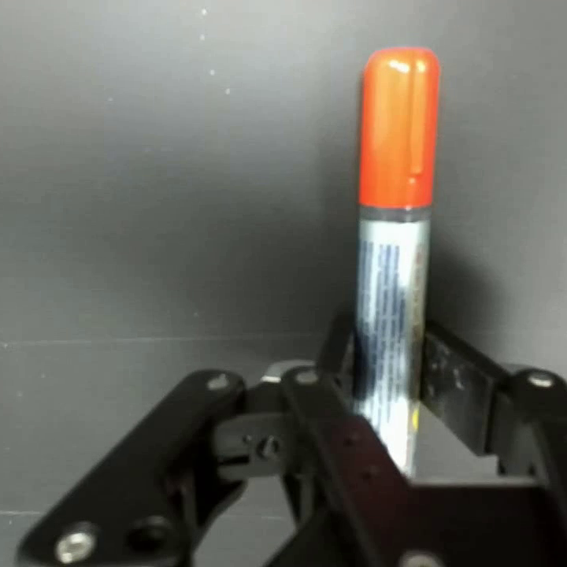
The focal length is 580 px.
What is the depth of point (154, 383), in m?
0.181
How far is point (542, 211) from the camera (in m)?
0.162
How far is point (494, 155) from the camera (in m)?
0.159
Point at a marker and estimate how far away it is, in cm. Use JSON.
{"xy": [401, 72], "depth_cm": 13.8}
